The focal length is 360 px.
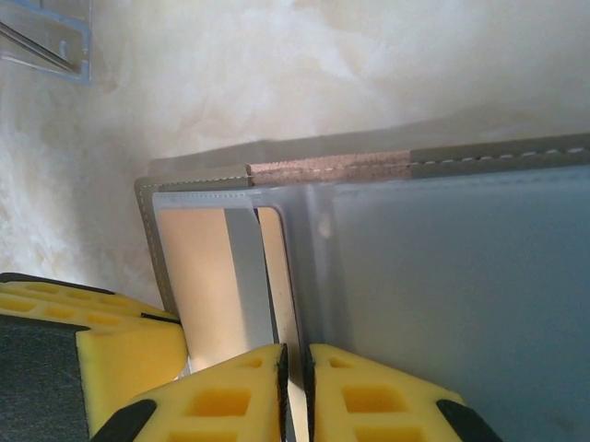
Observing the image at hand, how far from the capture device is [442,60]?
70 millimetres

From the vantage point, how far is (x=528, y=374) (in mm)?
62

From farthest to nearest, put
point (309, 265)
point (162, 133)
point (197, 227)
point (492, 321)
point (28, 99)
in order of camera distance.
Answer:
1. point (28, 99)
2. point (162, 133)
3. point (197, 227)
4. point (309, 265)
5. point (492, 321)

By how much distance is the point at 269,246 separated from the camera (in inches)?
3.59

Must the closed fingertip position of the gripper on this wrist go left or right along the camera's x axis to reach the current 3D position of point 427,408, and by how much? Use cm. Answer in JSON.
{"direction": "right", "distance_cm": 2.2}

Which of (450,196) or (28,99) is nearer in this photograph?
(450,196)

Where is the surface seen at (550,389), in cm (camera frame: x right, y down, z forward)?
(4.3, 2.8, 6.1)

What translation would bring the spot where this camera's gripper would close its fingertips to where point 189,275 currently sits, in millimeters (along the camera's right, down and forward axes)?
(-34, -19, 22)

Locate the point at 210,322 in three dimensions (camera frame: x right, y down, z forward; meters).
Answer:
(-0.026, 0.031, 0.114)

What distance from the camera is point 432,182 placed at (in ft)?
0.22

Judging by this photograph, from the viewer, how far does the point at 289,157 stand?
0.318 feet

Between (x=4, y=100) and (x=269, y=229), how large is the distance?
0.733 feet

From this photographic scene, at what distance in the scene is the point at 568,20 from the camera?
0.06m

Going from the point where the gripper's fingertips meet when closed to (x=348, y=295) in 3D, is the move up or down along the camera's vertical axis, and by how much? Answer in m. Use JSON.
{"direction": "up", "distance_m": 0.020}

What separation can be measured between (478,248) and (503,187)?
0.037ft

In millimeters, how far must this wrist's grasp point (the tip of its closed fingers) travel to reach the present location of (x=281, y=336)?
8

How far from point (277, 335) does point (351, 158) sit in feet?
0.16

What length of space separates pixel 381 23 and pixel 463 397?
7.8cm

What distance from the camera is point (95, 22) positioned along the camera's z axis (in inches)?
5.54

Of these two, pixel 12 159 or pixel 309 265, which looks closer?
pixel 309 265

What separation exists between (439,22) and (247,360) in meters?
0.08

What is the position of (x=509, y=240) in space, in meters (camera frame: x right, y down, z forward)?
(0.036, 0.003, 0.061)

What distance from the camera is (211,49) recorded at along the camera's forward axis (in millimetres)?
107

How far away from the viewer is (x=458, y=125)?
0.07 metres

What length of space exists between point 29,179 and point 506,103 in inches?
9.79

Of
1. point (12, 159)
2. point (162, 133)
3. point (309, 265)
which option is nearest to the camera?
point (309, 265)

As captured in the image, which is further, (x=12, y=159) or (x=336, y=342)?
(x=12, y=159)
